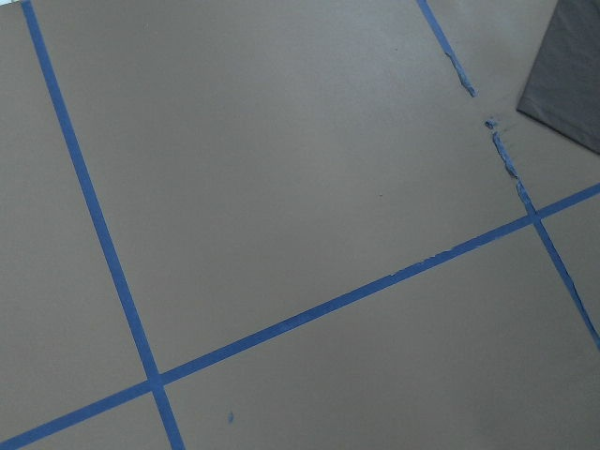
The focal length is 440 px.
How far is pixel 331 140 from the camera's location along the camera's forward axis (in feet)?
1.465

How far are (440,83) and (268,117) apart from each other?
193 mm

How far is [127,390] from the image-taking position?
375 millimetres

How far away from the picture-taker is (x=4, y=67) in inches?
16.63

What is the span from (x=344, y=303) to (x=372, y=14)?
319 mm

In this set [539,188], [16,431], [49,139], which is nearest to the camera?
[16,431]

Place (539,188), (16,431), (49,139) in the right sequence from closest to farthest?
1. (16,431)
2. (49,139)
3. (539,188)

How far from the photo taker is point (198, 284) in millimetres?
401

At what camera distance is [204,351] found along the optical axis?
0.390 metres

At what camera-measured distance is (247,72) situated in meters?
0.451

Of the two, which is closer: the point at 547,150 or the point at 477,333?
the point at 477,333

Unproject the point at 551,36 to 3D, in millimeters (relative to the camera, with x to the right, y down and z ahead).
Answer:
(294, -224, 508)

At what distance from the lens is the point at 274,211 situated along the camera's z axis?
42.4cm

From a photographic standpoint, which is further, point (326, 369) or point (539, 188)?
point (539, 188)

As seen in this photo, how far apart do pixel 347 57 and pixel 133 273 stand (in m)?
0.310

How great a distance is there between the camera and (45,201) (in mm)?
400

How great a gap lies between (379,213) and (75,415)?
0.327 metres

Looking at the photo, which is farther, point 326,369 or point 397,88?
point 397,88

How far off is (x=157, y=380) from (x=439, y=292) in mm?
273

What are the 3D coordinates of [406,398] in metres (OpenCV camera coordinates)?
(0.097, 0.158, 0.401)

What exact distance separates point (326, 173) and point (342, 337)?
0.160 meters

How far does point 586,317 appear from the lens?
0.438 metres

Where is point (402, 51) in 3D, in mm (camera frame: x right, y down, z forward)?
(112, -194, 479)
